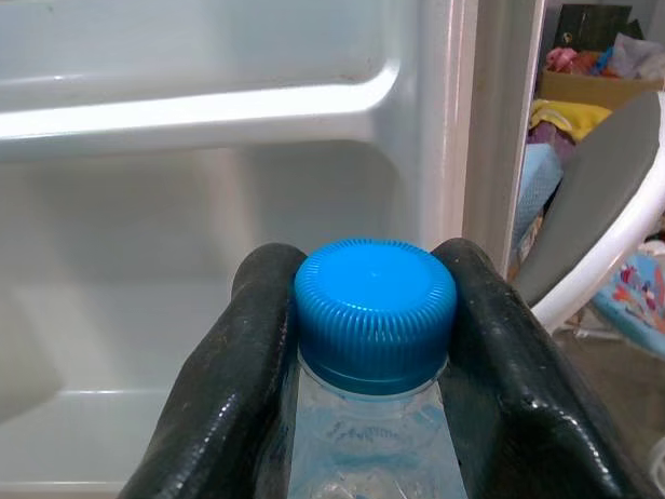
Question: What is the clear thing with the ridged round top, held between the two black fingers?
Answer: It is a clear plastic bottle with a blue screw cap.

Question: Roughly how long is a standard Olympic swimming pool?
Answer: 50 metres

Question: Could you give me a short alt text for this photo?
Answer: Black gripper holding a blue-capped clear bottle

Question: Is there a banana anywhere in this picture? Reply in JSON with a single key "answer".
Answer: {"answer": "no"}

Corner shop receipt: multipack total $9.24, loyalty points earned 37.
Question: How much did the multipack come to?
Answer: $9.24

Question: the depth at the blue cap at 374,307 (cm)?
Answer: 7.3cm.

